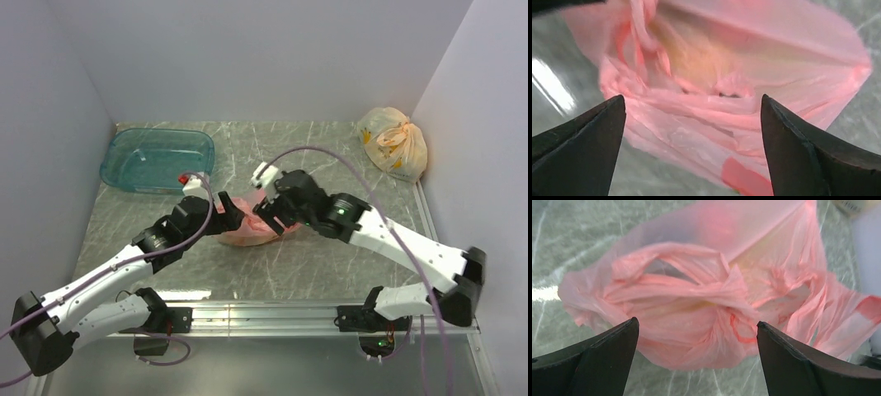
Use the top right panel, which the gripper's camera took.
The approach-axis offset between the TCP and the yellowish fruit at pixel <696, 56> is 0.17 meters.
